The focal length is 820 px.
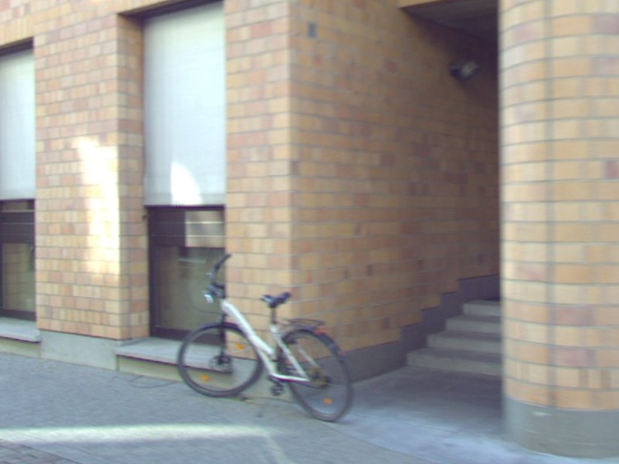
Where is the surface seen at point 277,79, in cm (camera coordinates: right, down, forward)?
(-26, -121, 663)

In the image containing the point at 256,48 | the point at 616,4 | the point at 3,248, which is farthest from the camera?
the point at 3,248

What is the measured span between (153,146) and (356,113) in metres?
2.14

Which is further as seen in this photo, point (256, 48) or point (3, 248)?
point (3, 248)

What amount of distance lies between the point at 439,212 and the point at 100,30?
151 inches

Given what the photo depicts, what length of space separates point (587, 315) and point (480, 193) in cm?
426

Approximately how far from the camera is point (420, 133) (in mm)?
8095

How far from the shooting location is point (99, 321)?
8.25 meters

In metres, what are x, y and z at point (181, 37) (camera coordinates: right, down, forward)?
(-1.21, -1.80, 7.78)

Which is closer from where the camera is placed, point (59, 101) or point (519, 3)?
point (519, 3)

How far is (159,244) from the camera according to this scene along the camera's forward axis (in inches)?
320

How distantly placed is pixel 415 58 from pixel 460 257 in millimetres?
2111

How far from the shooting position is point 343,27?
23.4ft

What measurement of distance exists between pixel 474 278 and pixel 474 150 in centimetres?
136

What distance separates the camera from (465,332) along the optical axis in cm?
838

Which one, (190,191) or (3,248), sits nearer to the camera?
(190,191)

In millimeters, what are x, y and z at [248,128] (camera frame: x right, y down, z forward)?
(-508, -838, 6844)

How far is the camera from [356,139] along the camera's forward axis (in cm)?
728

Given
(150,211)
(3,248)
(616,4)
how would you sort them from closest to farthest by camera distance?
1. (616,4)
2. (150,211)
3. (3,248)

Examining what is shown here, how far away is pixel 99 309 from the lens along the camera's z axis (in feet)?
27.1

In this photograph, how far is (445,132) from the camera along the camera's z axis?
847 centimetres

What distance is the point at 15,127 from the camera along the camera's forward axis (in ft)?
32.1

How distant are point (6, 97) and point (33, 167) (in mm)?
1509
